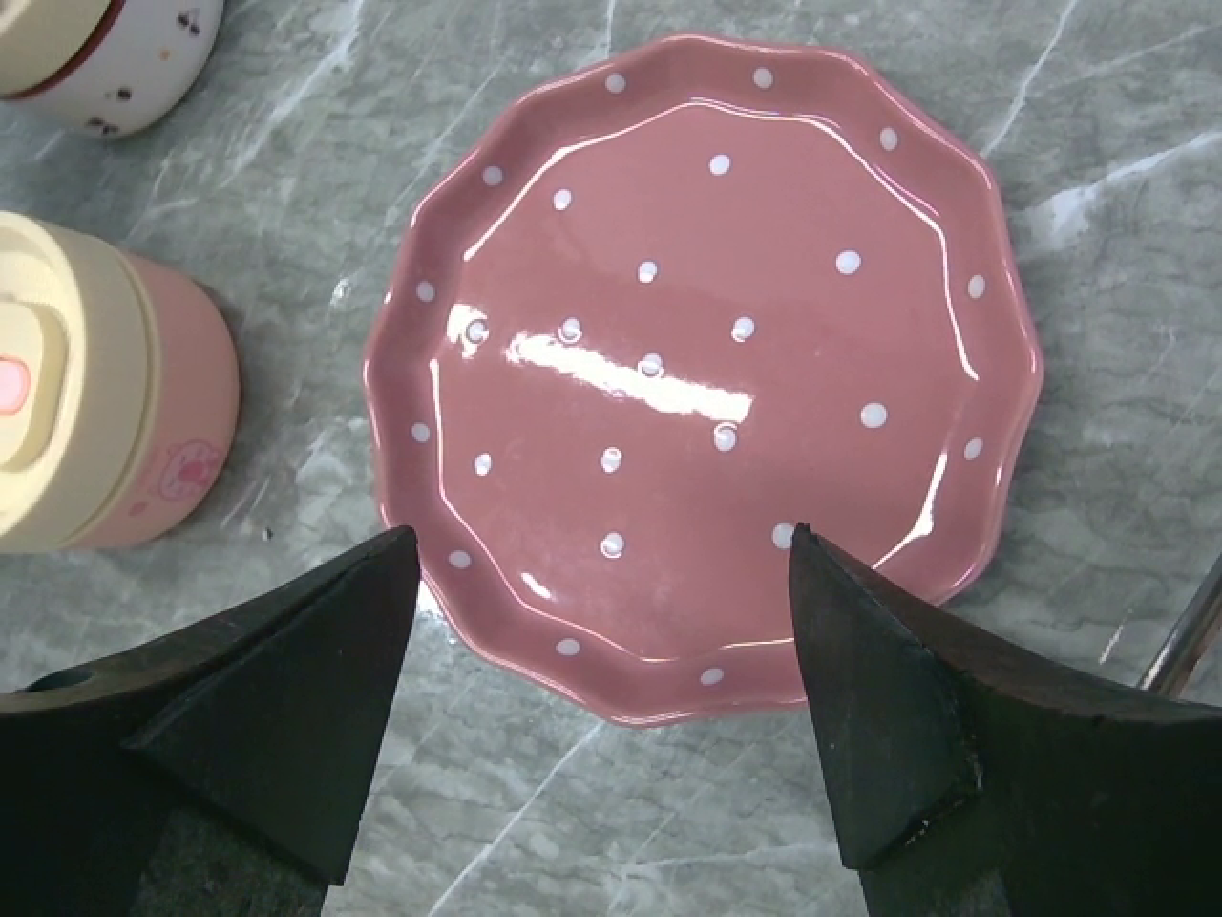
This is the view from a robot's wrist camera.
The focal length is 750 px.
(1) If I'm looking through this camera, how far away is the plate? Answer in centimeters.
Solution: About 22.5 cm.
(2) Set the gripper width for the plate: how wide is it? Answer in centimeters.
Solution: About 19.2 cm.
